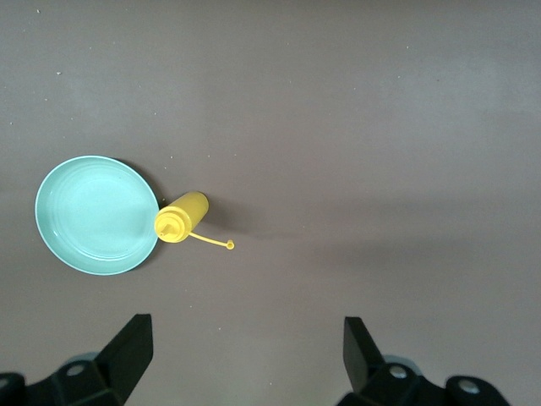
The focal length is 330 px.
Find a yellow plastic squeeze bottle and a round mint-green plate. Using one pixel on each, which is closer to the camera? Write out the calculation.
Yellow plastic squeeze bottle: pixel (175, 222), depth ≈ 40.5 cm
Round mint-green plate: pixel (96, 209), depth ≈ 54.1 cm
Depths: 40.5 < 54.1
Closer to the camera: yellow plastic squeeze bottle
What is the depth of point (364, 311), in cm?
60.1
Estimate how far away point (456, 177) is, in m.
0.556
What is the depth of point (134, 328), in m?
0.133
